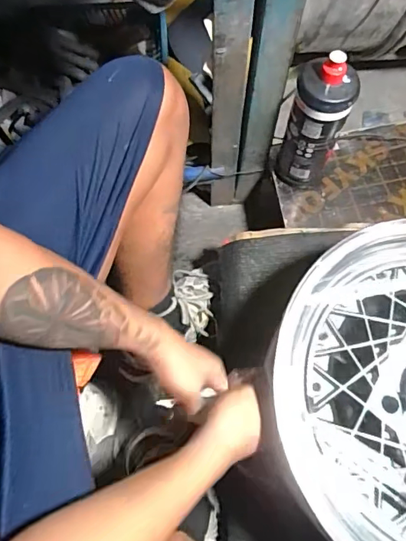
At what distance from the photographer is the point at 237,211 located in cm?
95.9

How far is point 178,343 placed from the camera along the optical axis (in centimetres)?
57.7

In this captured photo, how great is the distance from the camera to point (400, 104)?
1051mm

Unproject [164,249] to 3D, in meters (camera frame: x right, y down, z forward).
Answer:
(-0.052, -0.034, 0.648)

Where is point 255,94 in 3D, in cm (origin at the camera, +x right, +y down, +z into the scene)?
(7.3, -24.7, 62.3)

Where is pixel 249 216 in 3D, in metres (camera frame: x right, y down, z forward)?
(0.094, -0.114, 0.947)

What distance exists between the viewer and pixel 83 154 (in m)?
0.511

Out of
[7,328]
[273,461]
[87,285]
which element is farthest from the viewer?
[273,461]

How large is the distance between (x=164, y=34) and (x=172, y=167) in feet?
1.205

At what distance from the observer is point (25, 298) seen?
1.451 feet

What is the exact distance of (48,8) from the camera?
31.62 inches

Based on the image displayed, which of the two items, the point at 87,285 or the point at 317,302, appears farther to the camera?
the point at 317,302

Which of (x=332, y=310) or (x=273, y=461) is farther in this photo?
(x=273, y=461)

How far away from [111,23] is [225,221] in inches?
17.42

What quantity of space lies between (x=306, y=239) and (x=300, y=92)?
245 millimetres

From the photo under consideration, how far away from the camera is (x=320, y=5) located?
68.5 cm

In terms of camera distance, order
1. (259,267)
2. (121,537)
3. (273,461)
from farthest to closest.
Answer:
(259,267) → (273,461) → (121,537)

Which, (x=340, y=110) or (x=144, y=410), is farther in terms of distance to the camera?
(x=144, y=410)

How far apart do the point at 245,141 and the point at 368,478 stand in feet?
1.553

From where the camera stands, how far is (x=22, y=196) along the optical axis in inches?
20.11

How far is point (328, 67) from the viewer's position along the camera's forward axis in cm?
55.3

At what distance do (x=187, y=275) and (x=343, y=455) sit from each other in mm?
415

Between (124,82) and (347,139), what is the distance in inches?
18.93
